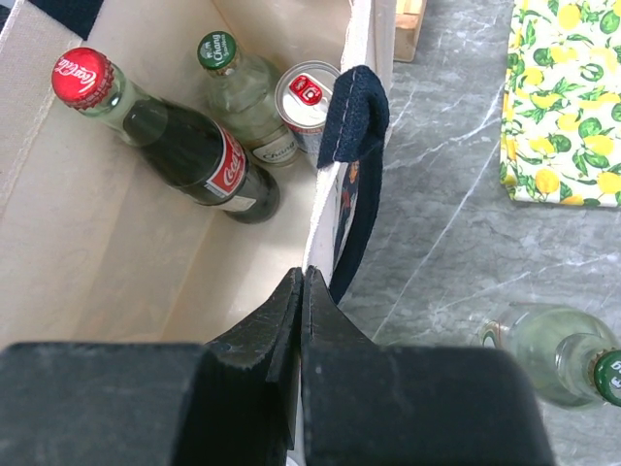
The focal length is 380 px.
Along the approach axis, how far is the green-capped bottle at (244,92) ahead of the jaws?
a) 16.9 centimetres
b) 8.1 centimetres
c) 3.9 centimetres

a

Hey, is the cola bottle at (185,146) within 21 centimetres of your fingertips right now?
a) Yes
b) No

a

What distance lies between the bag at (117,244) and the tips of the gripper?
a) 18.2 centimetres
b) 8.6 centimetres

a

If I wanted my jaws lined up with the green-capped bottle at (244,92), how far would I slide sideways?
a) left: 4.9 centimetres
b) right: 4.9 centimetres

a

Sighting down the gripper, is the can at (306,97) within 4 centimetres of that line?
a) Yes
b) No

a

